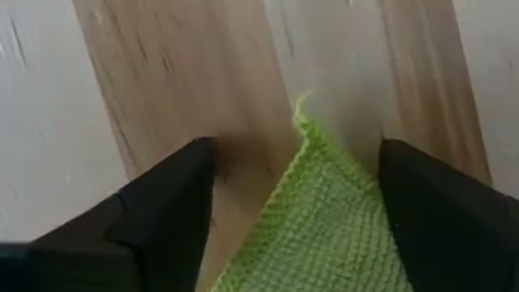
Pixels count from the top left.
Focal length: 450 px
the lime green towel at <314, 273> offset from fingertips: 0.2 centimetres to the right, 2.7 centimetres down, 0.9 centimetres back
